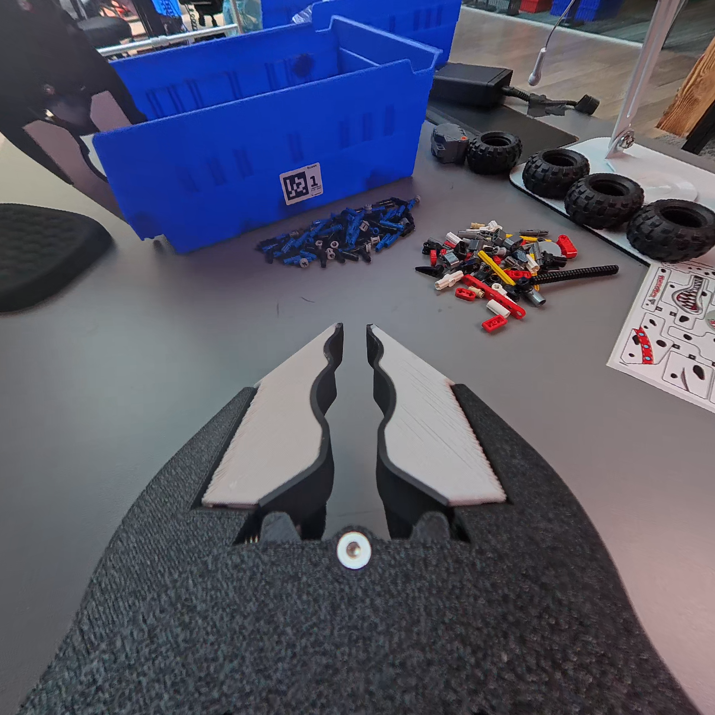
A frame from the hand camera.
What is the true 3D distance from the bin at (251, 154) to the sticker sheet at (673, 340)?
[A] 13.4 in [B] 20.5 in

A

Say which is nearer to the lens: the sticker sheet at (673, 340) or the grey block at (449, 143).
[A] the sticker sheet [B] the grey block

A

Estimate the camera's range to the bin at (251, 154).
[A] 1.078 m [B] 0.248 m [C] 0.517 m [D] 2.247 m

B

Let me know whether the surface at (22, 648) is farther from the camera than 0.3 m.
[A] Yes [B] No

B

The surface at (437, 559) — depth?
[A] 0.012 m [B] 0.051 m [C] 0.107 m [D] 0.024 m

B

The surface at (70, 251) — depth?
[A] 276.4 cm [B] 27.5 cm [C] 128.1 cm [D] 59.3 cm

B

